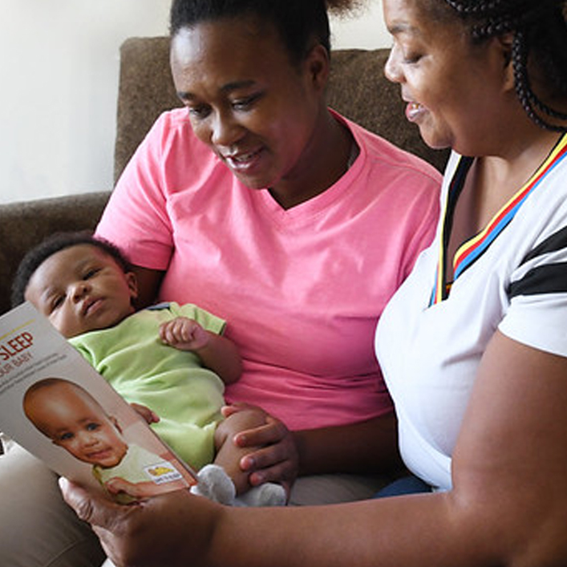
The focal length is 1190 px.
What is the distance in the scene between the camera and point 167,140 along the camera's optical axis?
1664 millimetres

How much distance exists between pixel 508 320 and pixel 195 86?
0.62m

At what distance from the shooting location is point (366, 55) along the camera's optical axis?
1.95 meters

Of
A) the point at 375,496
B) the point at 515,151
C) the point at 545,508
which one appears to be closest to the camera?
the point at 545,508

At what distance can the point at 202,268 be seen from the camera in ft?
5.22

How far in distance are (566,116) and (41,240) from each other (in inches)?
46.2

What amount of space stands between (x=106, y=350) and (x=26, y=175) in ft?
5.48

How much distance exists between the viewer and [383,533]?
106 cm

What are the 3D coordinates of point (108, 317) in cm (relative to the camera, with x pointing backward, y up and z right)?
(-156, -4, -23)

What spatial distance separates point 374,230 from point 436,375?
0.41 m

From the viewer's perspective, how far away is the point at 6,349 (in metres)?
1.13

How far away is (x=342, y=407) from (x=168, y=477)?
39 cm

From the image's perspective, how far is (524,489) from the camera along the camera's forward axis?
0.97m

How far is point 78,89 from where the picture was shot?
115 inches

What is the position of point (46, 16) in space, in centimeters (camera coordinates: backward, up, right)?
(-295, 66, -59)

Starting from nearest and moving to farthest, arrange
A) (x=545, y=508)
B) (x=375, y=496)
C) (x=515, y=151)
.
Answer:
(x=545, y=508)
(x=515, y=151)
(x=375, y=496)

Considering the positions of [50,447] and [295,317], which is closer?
[50,447]

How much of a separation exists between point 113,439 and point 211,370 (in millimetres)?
358

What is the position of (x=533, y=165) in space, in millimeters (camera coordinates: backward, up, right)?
(-1137, 114, 242)

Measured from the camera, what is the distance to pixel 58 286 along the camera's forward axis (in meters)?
1.59

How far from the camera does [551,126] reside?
1.07 metres

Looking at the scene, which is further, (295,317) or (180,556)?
(295,317)

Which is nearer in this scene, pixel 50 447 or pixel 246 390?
pixel 50 447
